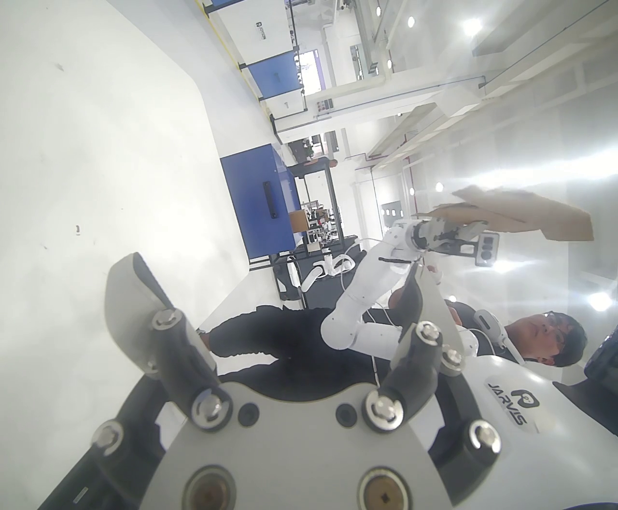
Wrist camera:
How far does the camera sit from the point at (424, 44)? 4.58 meters.
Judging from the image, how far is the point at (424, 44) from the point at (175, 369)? 6.91 meters.
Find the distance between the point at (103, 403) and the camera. 0.23 meters.
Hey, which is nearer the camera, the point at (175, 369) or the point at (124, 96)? The point at (175, 369).
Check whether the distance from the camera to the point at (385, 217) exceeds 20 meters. No.
